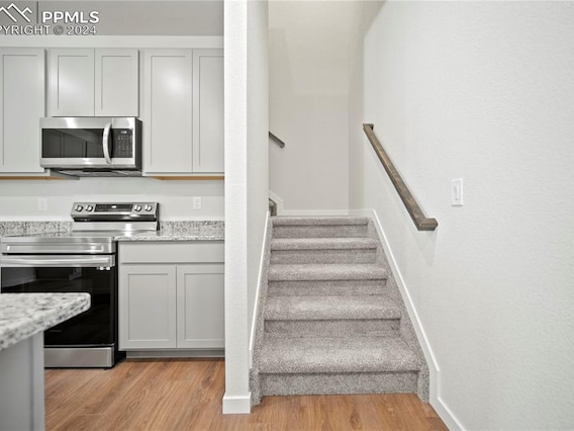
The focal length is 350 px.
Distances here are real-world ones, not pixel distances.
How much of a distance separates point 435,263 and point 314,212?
2600 mm

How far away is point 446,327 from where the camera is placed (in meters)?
1.68

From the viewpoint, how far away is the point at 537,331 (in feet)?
3.57

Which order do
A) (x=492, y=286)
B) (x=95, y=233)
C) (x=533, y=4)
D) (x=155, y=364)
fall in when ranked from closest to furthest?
(x=533, y=4), (x=492, y=286), (x=155, y=364), (x=95, y=233)

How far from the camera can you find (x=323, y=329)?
2213mm

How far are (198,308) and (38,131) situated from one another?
1.94 m

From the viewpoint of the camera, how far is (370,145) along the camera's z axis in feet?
9.93

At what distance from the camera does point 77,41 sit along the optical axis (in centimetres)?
300

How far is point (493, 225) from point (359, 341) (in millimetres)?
1162

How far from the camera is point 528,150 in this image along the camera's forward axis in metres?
1.11

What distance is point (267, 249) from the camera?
2657 millimetres

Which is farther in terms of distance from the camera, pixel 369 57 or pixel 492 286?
pixel 369 57

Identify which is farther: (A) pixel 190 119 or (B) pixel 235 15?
(A) pixel 190 119

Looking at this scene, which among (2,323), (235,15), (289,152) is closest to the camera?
(2,323)

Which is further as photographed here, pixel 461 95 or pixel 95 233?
pixel 95 233

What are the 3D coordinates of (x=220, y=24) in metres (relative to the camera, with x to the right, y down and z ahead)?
(-0.52, -1.51, 2.81)

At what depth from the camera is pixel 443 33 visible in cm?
170

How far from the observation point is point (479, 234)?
4.57 feet

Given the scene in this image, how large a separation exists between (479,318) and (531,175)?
62 cm

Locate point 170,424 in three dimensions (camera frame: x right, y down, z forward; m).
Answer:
(-0.57, 1.02, 1.74)

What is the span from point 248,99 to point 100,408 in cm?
183

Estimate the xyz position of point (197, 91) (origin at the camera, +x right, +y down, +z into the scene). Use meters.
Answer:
(-0.73, -1.01, 2.90)

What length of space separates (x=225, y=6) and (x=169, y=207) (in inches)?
73.7
